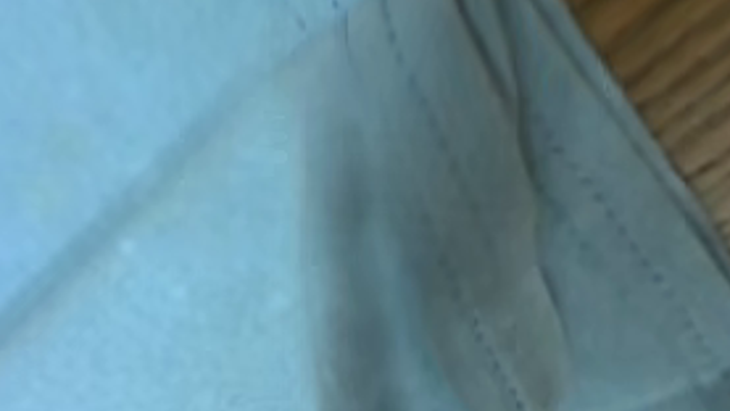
Estimate how far point (101,191) lies from point (83,25) in the physical scene.

2.6 centimetres

farther from camera: point (675,88) than point (101,191)?

no

Compute the depth of point (98,367) in camera coordinates.

15.8 centimetres

How far off is point (46,27) from whoever took this picture?

13.6 centimetres

Is point (25,349) less than 20 centimetres out from the lens?

yes

How far away does point (293,148) sit from the point where this was shot?

13.5 centimetres

Estimate how far from the lens point (83,25) is.

13.4 centimetres

